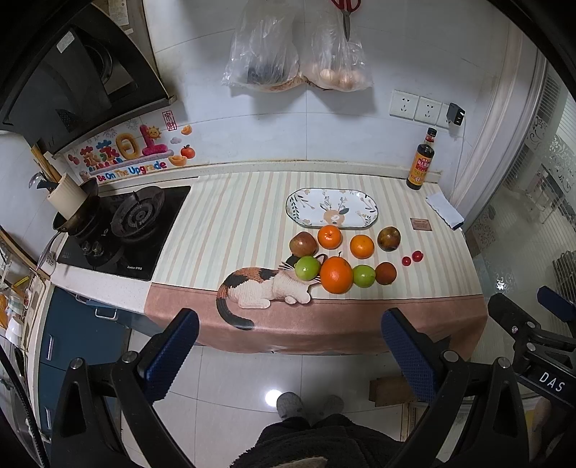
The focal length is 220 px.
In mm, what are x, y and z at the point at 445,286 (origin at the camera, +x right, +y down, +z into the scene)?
(429, 116, 492)

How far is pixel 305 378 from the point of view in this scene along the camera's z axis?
1032mm

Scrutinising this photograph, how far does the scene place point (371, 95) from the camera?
51.1cm

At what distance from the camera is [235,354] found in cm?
111.6

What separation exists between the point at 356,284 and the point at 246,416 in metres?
1.002

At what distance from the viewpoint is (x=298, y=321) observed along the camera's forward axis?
0.475 meters

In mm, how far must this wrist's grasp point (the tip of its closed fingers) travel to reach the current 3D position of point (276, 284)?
405

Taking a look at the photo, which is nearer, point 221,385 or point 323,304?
point 323,304

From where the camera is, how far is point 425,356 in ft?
0.221

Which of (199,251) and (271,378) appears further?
(271,378)

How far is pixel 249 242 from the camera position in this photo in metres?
0.605

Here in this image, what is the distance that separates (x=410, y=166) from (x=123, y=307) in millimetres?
1082

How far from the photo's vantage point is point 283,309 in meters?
0.494

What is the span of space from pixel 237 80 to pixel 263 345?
0.663m

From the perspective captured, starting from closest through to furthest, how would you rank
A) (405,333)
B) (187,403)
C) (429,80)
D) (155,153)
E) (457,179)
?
(405,333)
(429,80)
(457,179)
(155,153)
(187,403)

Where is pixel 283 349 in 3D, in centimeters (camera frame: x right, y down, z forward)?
(-1.6, 28.6, 55.7)

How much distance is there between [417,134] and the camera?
1.940 ft

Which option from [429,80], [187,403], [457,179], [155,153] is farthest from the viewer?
[187,403]

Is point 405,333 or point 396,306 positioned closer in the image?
point 405,333

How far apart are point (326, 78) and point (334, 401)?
1330 millimetres

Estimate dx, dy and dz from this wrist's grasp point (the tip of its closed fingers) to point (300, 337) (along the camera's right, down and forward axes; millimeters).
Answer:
(25, 176, 342)

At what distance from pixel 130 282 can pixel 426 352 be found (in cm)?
72.0

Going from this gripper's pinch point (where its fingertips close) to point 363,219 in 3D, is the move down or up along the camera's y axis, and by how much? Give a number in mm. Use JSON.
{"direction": "up", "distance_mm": 110}

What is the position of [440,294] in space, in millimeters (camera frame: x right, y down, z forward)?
(403, 134, 481)

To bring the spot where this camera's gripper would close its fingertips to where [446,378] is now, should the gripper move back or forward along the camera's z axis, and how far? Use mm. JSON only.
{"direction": "back", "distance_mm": 78}

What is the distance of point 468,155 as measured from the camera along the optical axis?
550mm

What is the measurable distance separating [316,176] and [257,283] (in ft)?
1.437
